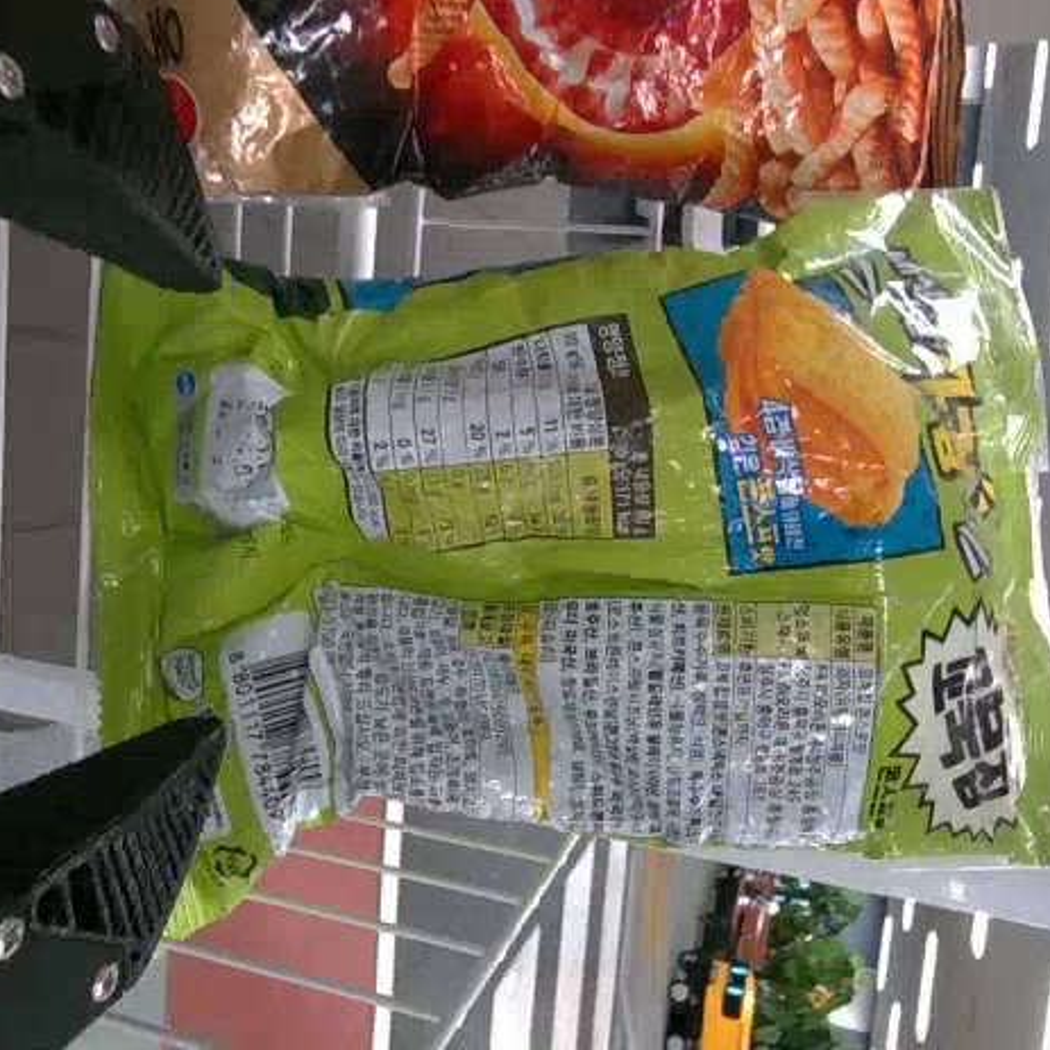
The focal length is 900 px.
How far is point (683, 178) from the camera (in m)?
0.216
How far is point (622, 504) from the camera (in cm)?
19.5
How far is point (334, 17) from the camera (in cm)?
18.9
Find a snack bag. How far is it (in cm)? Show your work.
Location: (640, 545)
Endpoints: (100, 596), (1034, 524)
Size in pixels = sqrt((1034 - 100)^2 + (596 - 524)^2) = 937 px
Physical size ≈ 22.1 cm
Depth = focal length * physical size / size in pixels = 900 * 22.1 / 937 = 21.2 cm
